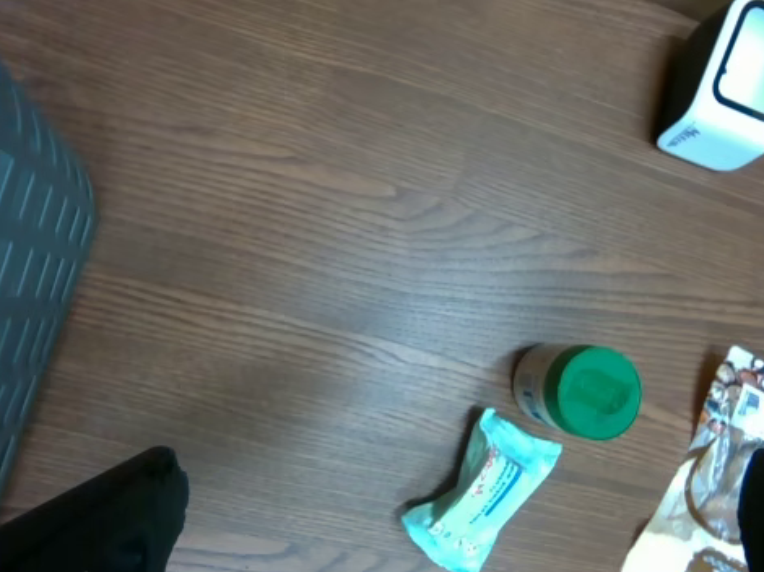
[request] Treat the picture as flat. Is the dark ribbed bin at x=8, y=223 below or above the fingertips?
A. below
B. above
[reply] B
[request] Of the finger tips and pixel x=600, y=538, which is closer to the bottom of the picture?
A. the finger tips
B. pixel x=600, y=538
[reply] B
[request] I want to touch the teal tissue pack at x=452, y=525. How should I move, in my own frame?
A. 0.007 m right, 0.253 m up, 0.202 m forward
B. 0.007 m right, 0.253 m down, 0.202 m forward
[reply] B
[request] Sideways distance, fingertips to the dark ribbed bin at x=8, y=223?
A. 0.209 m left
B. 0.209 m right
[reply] A
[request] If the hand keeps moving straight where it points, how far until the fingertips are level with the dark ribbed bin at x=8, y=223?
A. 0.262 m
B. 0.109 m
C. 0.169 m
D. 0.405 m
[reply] C
